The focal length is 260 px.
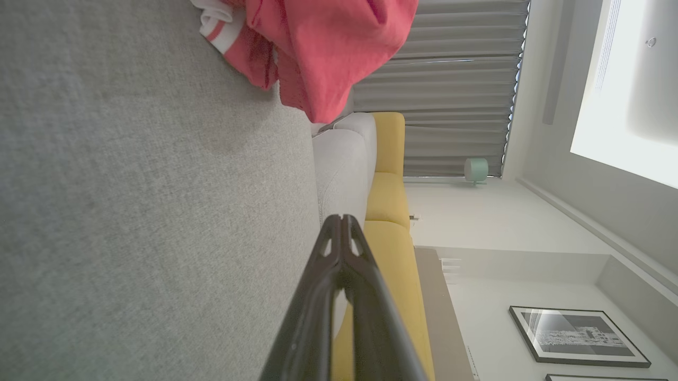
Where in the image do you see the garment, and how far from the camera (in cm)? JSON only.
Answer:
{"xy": [317, 53], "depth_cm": 13.9}

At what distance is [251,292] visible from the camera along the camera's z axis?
0.681 feet

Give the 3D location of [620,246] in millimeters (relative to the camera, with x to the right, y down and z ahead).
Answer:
(2135, 336, 1867)

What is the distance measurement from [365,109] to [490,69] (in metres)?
1.615

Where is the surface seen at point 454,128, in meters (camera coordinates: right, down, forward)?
(1.552, -1.006, 3.477)

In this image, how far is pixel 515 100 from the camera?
10.490 ft

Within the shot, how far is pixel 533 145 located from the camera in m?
3.241

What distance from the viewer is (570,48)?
258.8 cm

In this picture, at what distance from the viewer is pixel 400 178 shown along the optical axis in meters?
2.730

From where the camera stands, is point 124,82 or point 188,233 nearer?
point 124,82

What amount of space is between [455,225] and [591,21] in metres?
2.333

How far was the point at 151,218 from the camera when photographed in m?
0.122

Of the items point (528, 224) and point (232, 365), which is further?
point (528, 224)

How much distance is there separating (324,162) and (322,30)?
0.716 m

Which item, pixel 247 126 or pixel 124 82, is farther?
pixel 247 126

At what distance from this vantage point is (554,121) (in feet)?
9.345

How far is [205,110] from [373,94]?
11.941 feet

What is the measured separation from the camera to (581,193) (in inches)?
96.08
